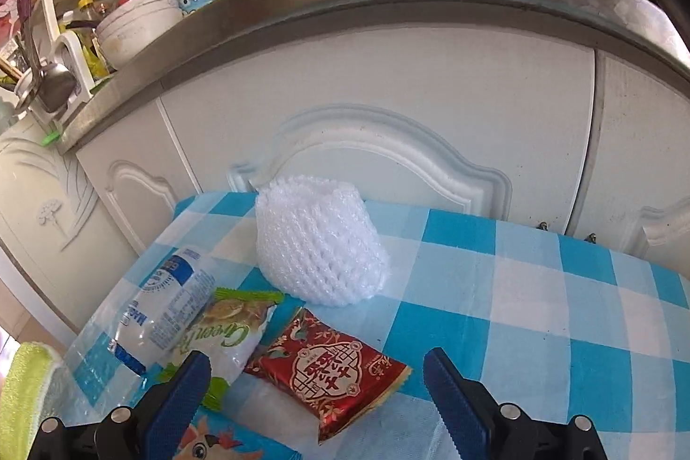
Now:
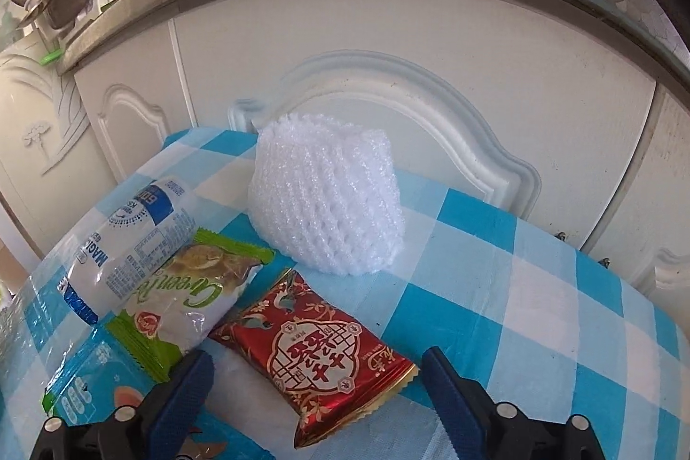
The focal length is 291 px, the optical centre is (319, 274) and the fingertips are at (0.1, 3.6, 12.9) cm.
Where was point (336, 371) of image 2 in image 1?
[343, 380]
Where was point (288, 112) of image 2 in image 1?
[277, 174]
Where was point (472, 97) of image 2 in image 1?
[432, 124]
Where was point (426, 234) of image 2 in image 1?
[412, 256]
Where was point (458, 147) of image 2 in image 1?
[431, 171]
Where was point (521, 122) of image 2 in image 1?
[479, 134]
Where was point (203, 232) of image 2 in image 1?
[222, 290]
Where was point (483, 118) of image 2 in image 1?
[446, 140]
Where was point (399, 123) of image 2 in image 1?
[375, 162]
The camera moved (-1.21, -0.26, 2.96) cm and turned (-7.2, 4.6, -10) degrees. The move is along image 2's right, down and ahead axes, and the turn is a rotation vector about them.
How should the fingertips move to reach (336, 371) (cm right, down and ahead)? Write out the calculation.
Match in image 1: (343, 380)
Lens distortion: small
Corrected for the turn = (343, 380) rotated by (7.2, -4.6, 10) degrees = (304, 341)
Disparity in x = 304 - 336 = -32 px
Pixels from centre = 304 - 319 = -15 px
Depth = (focal length * move right - pixels from centre * move ahead) / disparity = (291 * (-1.21) - (-15) * 2.96) / (-32) = (-352.11 - (-44.4)) / (-32) = -307.71 / (-32) = 9.6 cm
Right of the camera = (x - centre x) * depth / focal length = (336 - 319) * 9.6 / 291 = 0.6 cm
Down from the camera = (y - centre y) * depth / focal length = (371 - 274) * 9.6 / 291 = 3.2 cm
Offset = (right, down, depth) - fingertips = (0.6, 3.2, 9.6) - (0.1, 3.6, 12.9) = (0.5, -0.4, -3.3) cm
If I closed now, would that point be between the fingertips? maybe
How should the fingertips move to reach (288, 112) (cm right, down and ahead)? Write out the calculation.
Match in image 1: (277, 174)
Lens distortion: too large to triangulate
Depth: about 22.4 cm
Right of the camera: about -2.7 cm
Down from the camera: about -14.1 cm
Offset = (right, down, depth) - fingertips = (-2.7, -14.1, 22.4) - (0.1, 3.6, 12.9) = (-2.8, -17.7, 9.5) cm
If I closed now, would that point be between the fingertips? no
